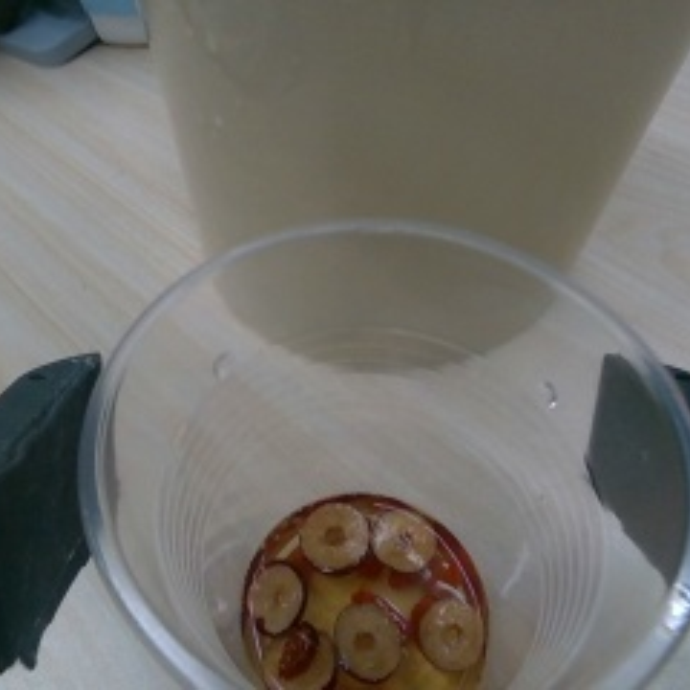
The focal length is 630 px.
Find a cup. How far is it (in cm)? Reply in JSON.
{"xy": [444, 110], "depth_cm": 12.7}
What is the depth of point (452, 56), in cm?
11.7
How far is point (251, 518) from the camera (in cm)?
15.6
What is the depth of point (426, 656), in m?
0.092
